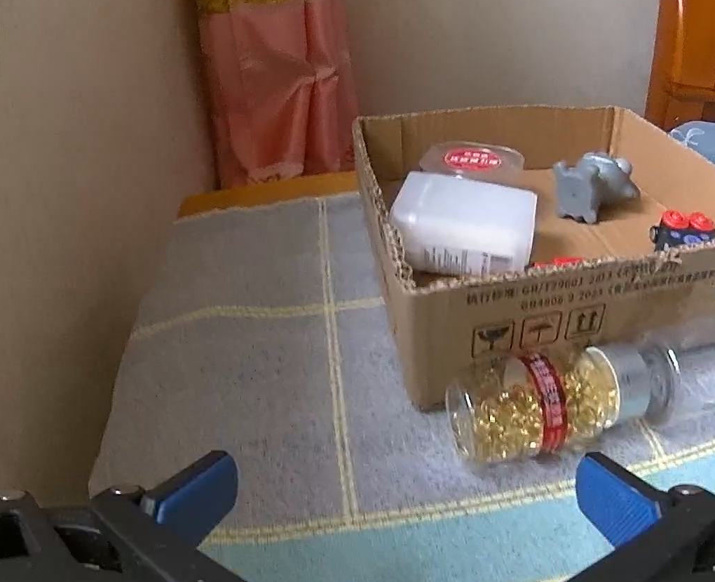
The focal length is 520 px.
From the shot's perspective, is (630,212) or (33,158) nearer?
(33,158)

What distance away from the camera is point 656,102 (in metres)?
0.951

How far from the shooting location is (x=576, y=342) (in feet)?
0.783

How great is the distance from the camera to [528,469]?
8.66 inches

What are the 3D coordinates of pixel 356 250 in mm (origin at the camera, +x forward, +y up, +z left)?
(375, 29, 1)

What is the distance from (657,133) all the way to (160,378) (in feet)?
1.341

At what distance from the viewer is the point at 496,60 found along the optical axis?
103.0 centimetres

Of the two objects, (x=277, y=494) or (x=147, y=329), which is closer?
(x=277, y=494)

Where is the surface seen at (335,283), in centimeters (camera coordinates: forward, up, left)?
(34.5, 0.5, 1.5)

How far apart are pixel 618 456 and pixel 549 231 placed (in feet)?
0.575

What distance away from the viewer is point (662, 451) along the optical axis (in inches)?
8.55

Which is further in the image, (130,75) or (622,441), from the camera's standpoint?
(130,75)

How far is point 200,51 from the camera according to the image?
750 millimetres

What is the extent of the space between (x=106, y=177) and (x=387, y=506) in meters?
0.380

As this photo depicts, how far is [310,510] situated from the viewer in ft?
0.708

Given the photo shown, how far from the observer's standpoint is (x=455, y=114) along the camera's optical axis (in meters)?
0.412

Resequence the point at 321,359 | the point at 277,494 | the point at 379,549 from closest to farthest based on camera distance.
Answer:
the point at 379,549, the point at 277,494, the point at 321,359

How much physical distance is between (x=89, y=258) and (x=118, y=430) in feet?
0.642

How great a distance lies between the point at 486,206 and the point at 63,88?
0.335 meters

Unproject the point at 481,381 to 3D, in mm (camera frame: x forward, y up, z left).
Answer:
(220, -39, -53)

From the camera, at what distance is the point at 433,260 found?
0.299m

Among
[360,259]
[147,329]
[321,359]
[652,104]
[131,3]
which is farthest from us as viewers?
[652,104]

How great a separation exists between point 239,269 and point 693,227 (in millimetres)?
314
